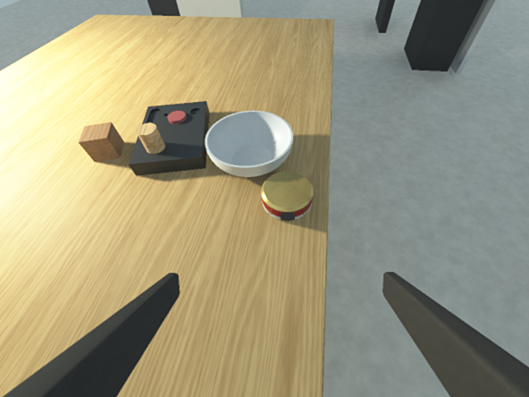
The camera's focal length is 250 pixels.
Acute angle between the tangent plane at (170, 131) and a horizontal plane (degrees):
0°
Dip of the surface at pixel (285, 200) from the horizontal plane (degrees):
0°
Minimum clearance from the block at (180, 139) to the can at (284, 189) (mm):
135 mm
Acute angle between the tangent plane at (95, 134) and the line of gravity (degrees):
89°
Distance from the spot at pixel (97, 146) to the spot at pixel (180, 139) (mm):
158 mm
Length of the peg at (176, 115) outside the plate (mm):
7 mm
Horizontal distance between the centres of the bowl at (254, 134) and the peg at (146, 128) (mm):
184 mm
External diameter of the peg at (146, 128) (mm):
35 mm
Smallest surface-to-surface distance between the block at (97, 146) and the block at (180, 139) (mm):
43 mm
